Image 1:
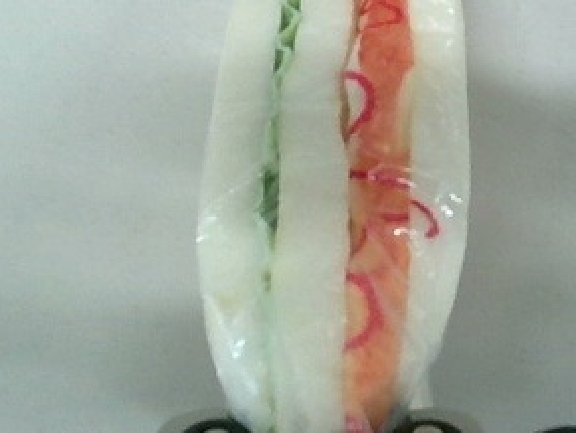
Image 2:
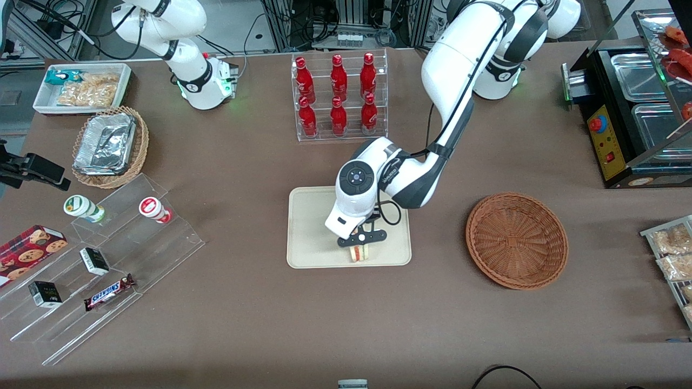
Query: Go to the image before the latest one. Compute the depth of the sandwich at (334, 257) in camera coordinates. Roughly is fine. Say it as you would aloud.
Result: Thirteen centimetres
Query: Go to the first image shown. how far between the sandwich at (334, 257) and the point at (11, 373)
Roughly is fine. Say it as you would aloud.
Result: Seventeen centimetres
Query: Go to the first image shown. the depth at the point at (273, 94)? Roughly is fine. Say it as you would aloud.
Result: Fourteen centimetres
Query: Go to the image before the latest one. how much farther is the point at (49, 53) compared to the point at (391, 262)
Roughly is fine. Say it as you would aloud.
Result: Ten centimetres
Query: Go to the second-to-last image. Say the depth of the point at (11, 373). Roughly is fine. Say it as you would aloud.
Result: Twenty-six centimetres
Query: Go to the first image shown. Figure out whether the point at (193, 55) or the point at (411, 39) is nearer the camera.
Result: The point at (411, 39)
